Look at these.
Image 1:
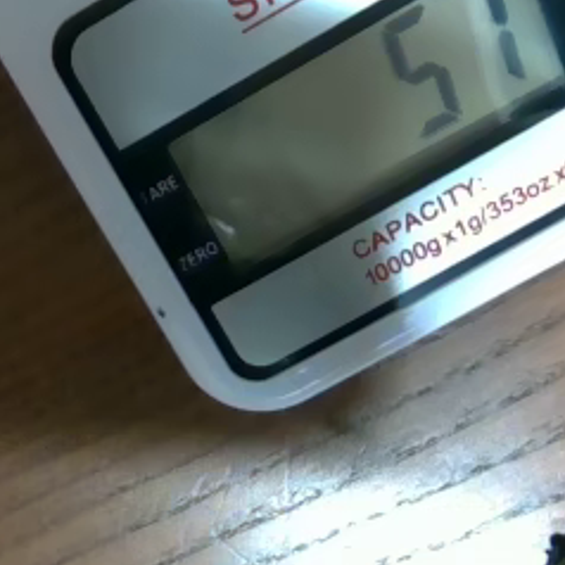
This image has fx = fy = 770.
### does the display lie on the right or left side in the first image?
right

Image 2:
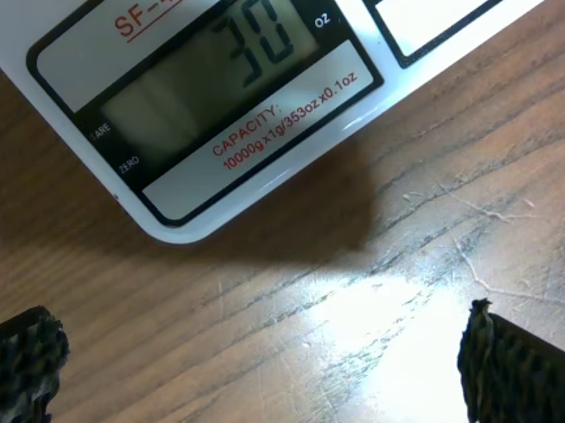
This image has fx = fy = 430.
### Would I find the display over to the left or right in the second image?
left

